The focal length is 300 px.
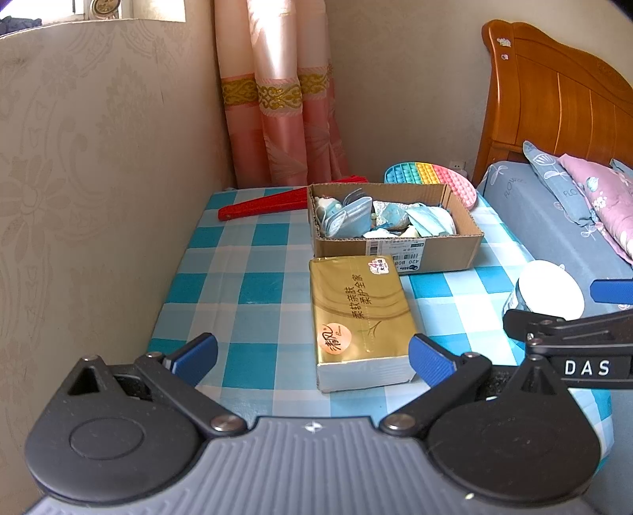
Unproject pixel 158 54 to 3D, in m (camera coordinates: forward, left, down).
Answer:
(0.292, 0.218, -0.298)

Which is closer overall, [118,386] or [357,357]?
[118,386]

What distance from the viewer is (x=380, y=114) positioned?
1080mm

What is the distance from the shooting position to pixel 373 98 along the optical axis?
1035mm

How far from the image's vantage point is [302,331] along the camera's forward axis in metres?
0.332

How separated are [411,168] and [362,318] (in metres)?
0.471

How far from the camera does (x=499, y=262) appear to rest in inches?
15.82

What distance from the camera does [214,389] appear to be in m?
0.279

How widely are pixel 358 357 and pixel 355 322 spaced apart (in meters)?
0.036

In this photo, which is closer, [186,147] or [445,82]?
[186,147]

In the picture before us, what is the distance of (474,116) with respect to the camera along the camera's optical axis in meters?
1.039

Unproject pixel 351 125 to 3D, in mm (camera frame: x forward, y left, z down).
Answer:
(1115, -159, -581)

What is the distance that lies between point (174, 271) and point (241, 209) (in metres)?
0.165

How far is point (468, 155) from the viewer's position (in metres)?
1.179

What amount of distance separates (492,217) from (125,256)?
60.6 centimetres

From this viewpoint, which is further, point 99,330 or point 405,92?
point 405,92

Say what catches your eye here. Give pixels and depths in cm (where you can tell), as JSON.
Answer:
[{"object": "cardboard box", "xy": [396, 250], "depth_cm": 35.1}, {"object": "folded red fan", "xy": [261, 206], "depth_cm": 50.6}, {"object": "white lid", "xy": [550, 289], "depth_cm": 26.3}, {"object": "round rainbow pop-it toy", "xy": [435, 178]}, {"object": "blue-checked tablecloth", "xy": [245, 285], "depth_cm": 38.8}]

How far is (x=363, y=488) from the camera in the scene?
0.134ft
